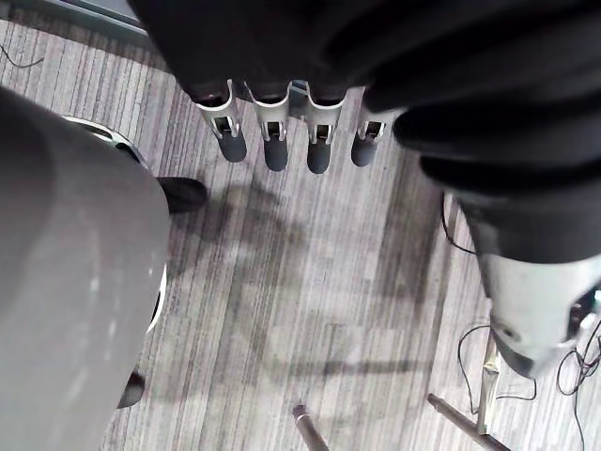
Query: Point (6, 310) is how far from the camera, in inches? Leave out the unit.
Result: 4.2
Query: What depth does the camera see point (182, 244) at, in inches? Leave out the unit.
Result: 22.5
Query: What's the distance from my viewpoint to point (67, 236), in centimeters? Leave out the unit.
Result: 12.8
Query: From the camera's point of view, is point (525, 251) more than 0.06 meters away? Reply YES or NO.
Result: YES.
